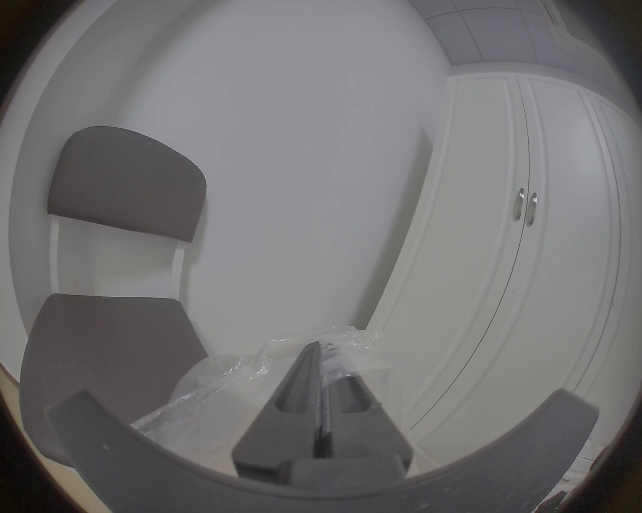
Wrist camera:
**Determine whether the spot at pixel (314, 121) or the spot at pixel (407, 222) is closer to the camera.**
spot at pixel (314, 121)

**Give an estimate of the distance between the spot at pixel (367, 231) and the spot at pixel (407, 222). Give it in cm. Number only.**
38.5

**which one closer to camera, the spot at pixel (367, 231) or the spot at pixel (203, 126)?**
spot at pixel (203, 126)

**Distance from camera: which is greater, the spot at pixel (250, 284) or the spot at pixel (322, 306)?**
spot at pixel (322, 306)

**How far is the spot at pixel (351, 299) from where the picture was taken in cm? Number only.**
92.6

